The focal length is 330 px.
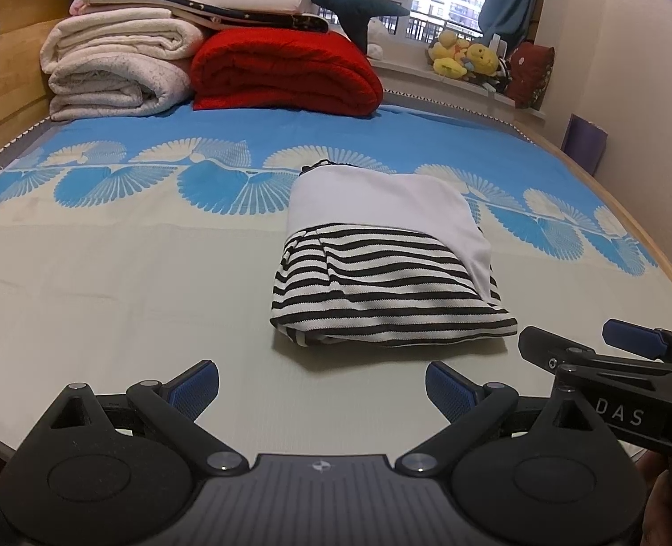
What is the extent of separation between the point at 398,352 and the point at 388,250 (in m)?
0.103

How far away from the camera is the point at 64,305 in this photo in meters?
0.296

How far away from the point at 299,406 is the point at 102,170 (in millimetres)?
621

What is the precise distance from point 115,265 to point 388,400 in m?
0.363

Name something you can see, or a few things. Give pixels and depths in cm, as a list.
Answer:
- small folded garment [390, 271]: 31.3 cm
- red blanket [288, 70]: 80.6 cm
- bed [110, 297]: 32.0 cm

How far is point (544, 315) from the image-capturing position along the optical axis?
0.405 m

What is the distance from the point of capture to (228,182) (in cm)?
53.9

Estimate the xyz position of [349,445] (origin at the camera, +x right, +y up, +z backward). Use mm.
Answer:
(12, -143, -250)

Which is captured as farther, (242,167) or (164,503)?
(242,167)

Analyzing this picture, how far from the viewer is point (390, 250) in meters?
0.326

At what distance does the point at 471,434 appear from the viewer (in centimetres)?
6.7

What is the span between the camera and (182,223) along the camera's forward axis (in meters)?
0.438

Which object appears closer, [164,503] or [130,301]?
[164,503]

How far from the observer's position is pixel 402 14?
2.664ft

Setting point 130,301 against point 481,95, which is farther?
point 481,95

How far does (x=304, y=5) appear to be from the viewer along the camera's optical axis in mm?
780

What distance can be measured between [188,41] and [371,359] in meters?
1.014

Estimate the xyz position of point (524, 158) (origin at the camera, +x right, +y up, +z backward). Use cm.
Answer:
(66.1, 40.7, -97.9)
